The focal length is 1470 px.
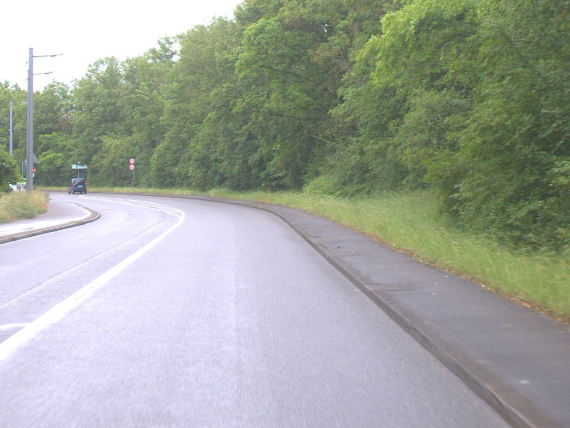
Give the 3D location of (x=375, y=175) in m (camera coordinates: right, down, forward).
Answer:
(4.22, -1.80, 68.44)

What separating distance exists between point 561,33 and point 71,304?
36.8 feet

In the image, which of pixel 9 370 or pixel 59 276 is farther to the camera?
pixel 59 276

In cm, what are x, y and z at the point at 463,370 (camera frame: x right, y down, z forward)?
(136, 118, 1122)

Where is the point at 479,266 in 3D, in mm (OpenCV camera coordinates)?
(2631, 700, 19879)

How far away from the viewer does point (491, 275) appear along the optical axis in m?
18.8

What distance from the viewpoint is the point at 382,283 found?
18.9 meters

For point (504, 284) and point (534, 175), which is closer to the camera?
point (504, 284)

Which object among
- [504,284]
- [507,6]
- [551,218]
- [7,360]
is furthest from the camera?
[507,6]

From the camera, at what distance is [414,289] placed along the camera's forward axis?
18.0 meters

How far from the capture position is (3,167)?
218 feet

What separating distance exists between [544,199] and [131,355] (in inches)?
558

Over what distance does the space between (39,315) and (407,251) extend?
37.5 ft

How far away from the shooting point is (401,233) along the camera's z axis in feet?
97.1

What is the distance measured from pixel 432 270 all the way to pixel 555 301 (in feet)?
21.7

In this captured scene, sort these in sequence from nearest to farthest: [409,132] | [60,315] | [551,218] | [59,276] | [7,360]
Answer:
[7,360]
[60,315]
[59,276]
[551,218]
[409,132]

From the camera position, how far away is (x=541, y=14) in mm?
24940

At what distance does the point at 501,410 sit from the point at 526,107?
16598 mm

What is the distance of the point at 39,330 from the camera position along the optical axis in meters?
14.7

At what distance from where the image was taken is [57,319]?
51.9 feet

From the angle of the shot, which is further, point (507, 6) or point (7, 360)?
point (507, 6)

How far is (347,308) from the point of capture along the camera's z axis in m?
16.7

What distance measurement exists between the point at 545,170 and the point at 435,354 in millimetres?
13678
